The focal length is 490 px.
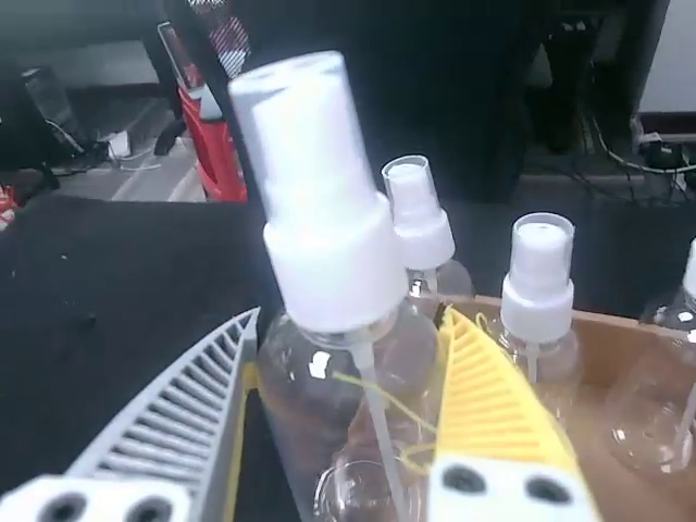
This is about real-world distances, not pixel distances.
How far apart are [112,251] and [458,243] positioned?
0.965ft

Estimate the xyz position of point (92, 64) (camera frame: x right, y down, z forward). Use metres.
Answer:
(-0.949, -0.741, 1.946)

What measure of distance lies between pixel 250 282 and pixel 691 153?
1.52m

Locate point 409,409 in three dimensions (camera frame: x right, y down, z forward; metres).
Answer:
(0.016, 0.034, 0.108)

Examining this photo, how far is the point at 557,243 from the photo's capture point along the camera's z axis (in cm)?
15.1

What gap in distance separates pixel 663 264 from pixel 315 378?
0.31m

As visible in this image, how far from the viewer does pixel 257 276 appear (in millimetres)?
379

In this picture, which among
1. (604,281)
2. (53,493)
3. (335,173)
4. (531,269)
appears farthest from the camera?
(604,281)

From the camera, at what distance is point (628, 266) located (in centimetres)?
33.1

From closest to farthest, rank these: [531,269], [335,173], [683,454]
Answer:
[335,173], [531,269], [683,454]

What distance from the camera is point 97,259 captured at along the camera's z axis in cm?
42.9

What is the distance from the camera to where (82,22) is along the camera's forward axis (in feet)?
5.17

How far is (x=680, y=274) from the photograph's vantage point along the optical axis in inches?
12.63

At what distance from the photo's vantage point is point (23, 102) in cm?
165.4

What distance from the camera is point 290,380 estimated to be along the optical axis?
0.11 meters

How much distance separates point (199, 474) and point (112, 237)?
41.3cm

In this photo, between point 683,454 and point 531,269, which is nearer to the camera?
point 531,269

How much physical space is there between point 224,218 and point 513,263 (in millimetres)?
322

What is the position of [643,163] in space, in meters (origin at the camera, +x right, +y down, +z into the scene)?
(0.882, -0.257, 1.419)

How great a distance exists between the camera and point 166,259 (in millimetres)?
414

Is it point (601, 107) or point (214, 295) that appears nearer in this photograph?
point (214, 295)

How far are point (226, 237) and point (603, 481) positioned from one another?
312 mm

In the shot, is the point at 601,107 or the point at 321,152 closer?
the point at 321,152
